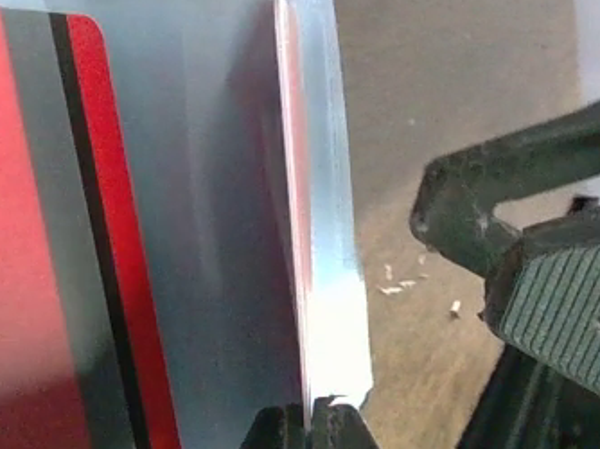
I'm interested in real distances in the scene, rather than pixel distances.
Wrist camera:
[request] How much distance lies between the point at [146, 121] and the point at [494, 121], point to point?
[reply] 25.2 cm
[request] Could you estimate how much farther the point at [441, 284] is from the camera than the point at [146, 121]?
[reply] 14.9 cm
[request] How far does the point at [103, 115] lie from the point of view of this shot?
[reply] 9.7 cm
[request] Camera distance of the point at [128, 448]?
[reply] 9.8 cm
